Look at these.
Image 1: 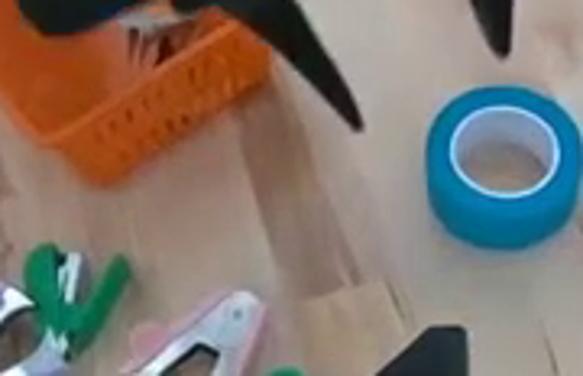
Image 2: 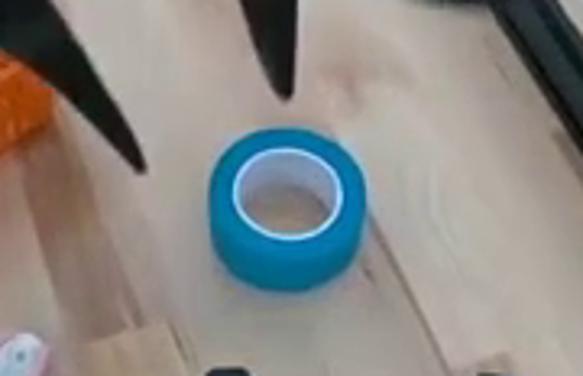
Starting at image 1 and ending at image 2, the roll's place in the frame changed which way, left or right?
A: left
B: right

A: left

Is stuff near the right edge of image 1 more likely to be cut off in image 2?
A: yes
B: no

B: no

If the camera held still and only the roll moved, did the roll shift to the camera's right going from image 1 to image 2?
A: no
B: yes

A: no

